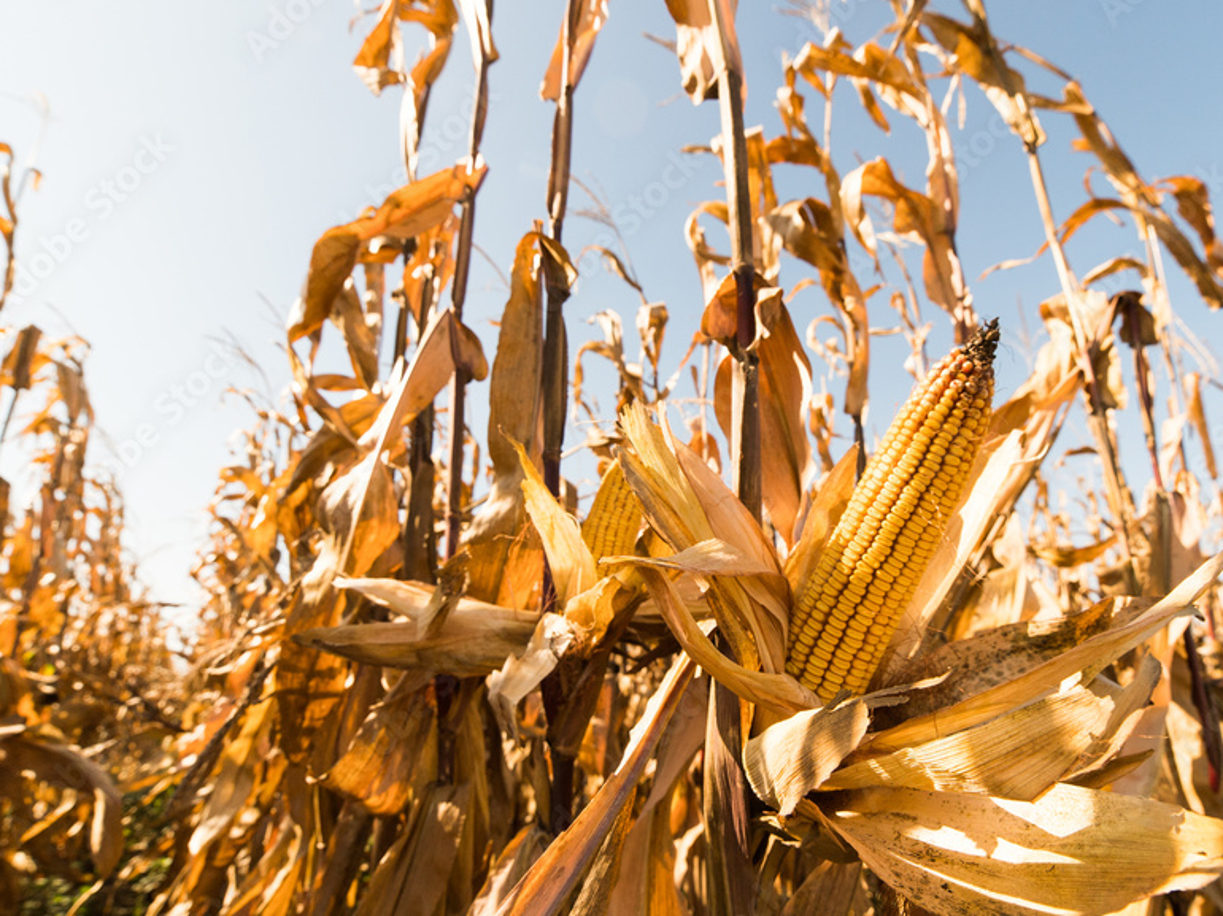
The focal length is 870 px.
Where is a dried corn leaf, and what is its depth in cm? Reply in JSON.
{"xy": [1034, 861], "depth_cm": 39.4}
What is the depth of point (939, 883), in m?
0.418
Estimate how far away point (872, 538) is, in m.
0.480
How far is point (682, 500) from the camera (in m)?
0.474
